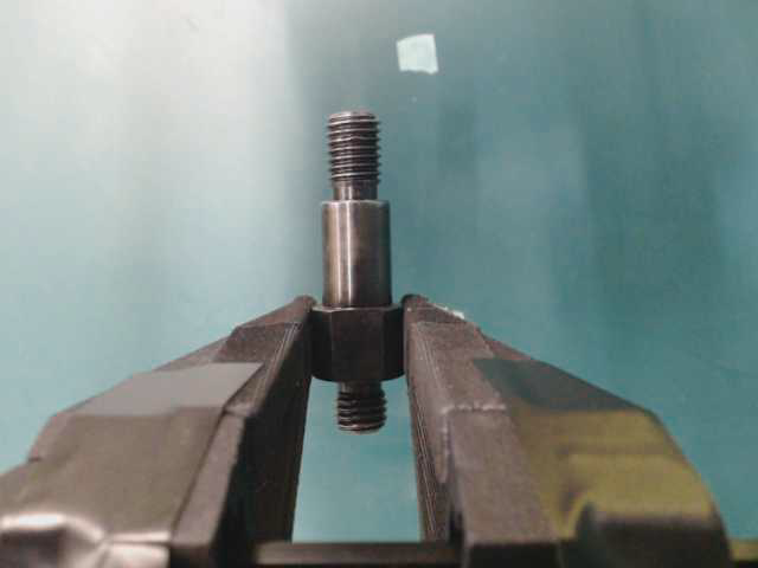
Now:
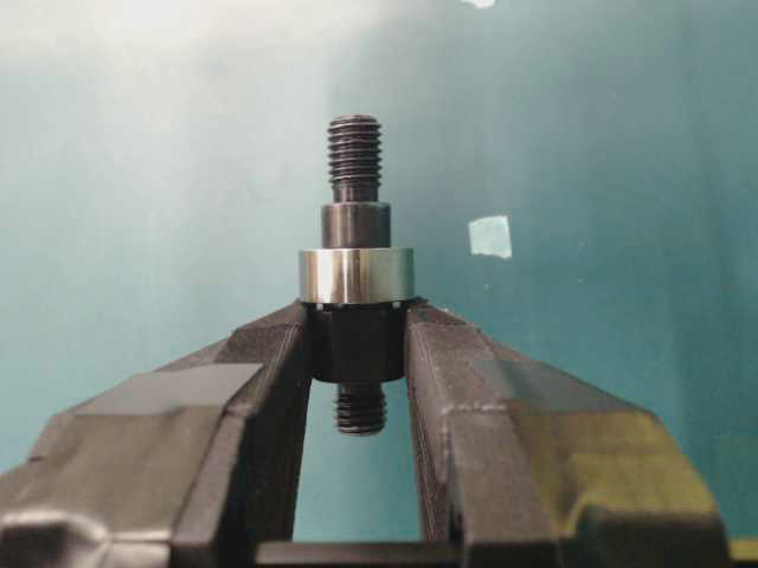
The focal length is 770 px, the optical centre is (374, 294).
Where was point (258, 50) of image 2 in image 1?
out of view
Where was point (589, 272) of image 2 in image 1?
[509, 82]
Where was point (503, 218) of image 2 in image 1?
[429, 35]
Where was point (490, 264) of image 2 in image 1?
[418, 78]
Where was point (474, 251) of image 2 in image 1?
[402, 67]
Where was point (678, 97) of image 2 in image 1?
out of view
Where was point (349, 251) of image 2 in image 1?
moved
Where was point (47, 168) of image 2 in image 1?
out of view
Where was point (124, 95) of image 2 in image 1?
out of view
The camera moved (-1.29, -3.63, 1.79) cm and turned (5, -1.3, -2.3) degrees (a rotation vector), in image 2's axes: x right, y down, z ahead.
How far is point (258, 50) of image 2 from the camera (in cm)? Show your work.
Match in image 1: out of view, so can't triangulate
Depth by eye ≈ 25.5 cm
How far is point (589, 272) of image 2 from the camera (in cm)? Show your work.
Match in image 1: (509, 82)
Lens distortion: small
Without the rotation = (509, 82) rotated by (-5, 1.3, 2.3) degrees = (531, 158)
Disparity in y = 158 − 272 = -114 px
Pixels from centre = 158 − 294 = -136 px
Depth = (focal length × move down − pixels from centre × move ahead) ÷ disparity = (770 × (-3.63) − (-136) × 1.79) ÷ (-114) = (-2795.1 − (-243.44)) ÷ (-114) = -2551.66 ÷ (-114) = 22.4 cm
